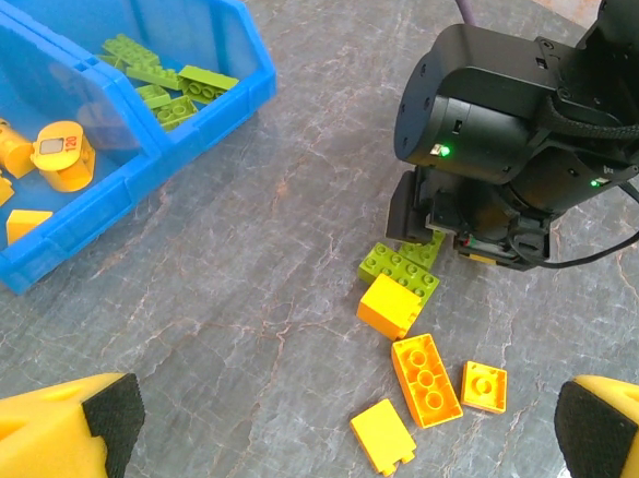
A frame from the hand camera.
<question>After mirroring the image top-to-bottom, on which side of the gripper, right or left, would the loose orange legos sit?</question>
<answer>Right</answer>
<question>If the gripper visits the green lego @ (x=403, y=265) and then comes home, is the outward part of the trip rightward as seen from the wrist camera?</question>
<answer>Yes</answer>
